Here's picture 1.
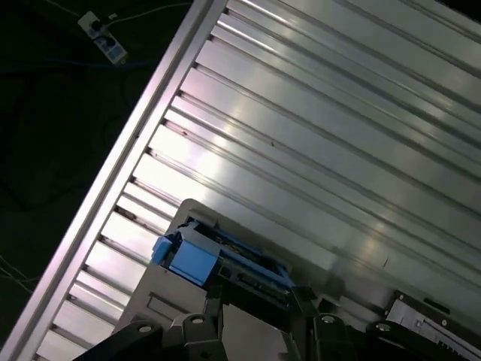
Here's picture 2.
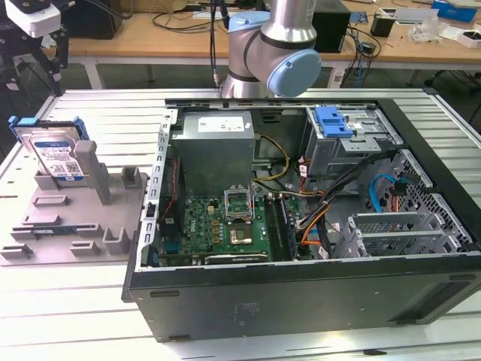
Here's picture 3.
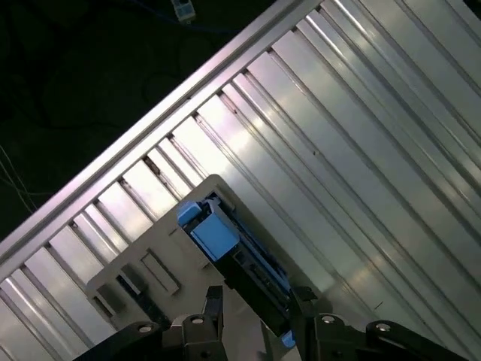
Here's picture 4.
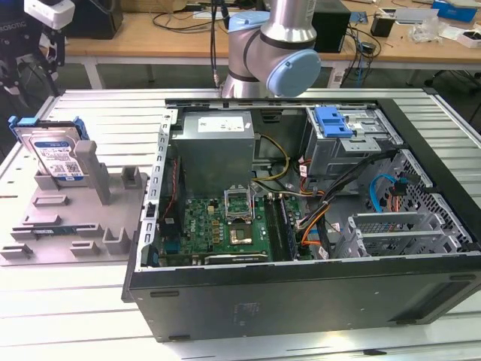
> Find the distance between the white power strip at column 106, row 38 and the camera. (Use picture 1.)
about 117.7 cm
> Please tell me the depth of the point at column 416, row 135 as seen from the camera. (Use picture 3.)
about 35.6 cm
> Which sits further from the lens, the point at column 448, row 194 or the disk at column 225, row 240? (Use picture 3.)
the point at column 448, row 194
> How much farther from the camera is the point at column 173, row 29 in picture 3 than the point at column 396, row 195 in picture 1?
82.9 cm
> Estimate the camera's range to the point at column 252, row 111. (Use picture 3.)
about 35.8 cm
